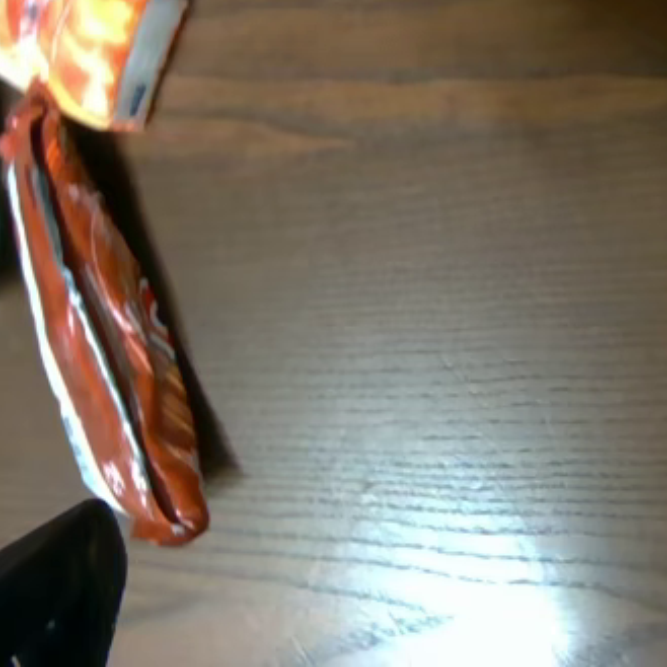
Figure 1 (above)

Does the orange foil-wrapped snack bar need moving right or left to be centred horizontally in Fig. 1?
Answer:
right
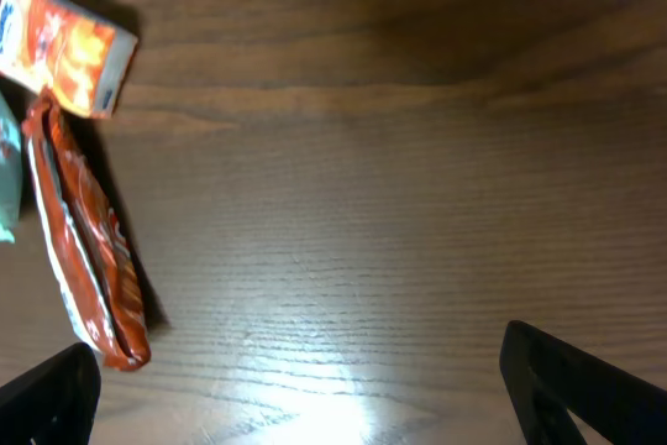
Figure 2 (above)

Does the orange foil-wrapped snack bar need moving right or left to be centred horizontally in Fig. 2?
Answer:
right
